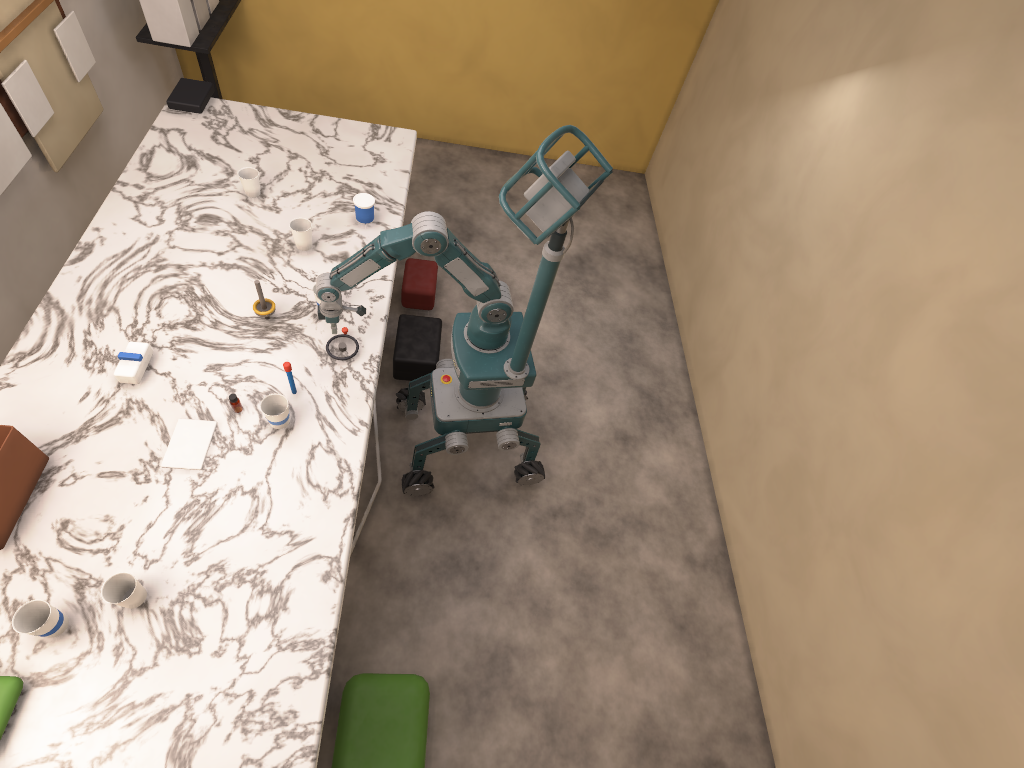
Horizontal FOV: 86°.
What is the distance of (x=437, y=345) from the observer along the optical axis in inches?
107.14

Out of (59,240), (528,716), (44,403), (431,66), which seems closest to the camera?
(44,403)

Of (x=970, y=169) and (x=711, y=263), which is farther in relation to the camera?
(x=711, y=263)

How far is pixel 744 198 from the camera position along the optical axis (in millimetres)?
2729

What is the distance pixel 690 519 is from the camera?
2.639 m

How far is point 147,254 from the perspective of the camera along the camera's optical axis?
1975 mm

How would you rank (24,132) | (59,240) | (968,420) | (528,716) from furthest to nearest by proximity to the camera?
1. (59,240)
2. (24,132)
3. (528,716)
4. (968,420)

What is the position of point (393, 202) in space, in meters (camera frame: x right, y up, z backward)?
(-0.505, 0.773, -2.354)

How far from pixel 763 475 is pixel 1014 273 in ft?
3.892

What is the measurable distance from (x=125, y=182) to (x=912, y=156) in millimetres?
2804

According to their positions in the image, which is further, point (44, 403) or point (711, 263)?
point (711, 263)

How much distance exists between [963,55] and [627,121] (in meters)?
2.419

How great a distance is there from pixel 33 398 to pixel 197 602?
81.8 cm

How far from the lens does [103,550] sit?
142.9 centimetres

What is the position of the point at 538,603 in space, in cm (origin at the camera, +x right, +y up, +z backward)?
(11.0, -91.4, -230.2)

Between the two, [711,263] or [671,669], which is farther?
[711,263]

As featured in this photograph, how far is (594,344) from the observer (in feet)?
10.308

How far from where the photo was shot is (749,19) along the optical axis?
9.339 ft

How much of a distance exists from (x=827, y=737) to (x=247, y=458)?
6.924 ft

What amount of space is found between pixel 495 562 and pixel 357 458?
3.118 feet

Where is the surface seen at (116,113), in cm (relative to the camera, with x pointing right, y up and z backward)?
(-206.7, 141.4, -288.8)

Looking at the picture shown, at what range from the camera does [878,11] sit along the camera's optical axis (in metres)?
1.963

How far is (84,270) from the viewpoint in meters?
1.891
